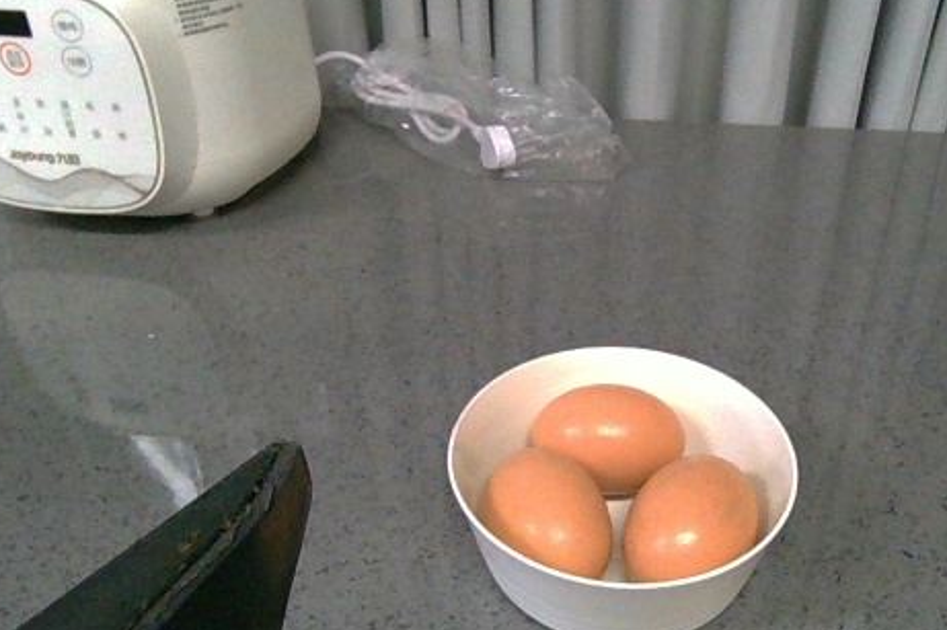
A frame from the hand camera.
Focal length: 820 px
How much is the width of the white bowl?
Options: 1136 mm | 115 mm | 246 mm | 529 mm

115 mm

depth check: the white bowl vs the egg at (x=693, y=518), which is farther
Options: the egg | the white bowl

the white bowl

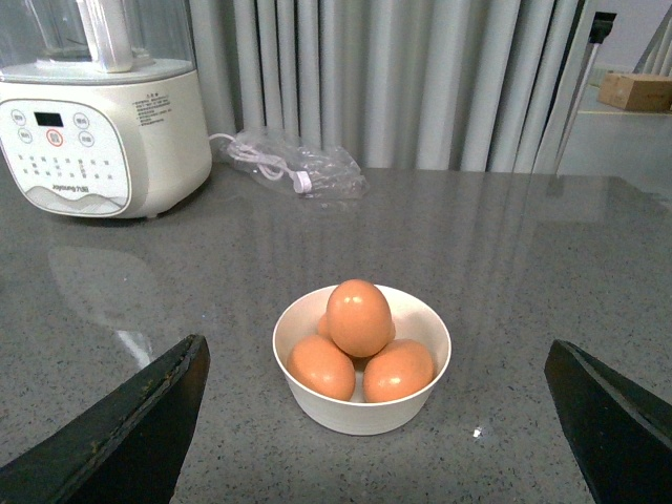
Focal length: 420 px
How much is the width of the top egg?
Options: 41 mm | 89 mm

41 mm

